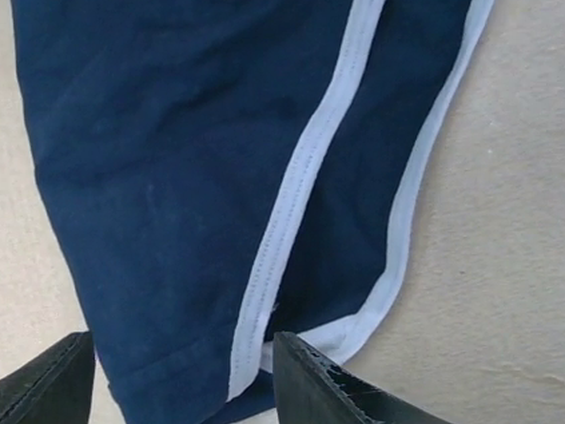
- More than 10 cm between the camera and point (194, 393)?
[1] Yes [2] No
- 1
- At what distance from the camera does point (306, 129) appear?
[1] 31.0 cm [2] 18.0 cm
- 2
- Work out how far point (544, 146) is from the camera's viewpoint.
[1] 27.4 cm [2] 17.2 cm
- 2
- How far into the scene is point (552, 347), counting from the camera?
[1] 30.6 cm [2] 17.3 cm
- 2
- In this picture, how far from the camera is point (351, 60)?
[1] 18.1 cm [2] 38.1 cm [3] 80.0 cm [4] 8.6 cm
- 1
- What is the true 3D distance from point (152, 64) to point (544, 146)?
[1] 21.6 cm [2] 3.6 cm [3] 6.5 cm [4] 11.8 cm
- 4
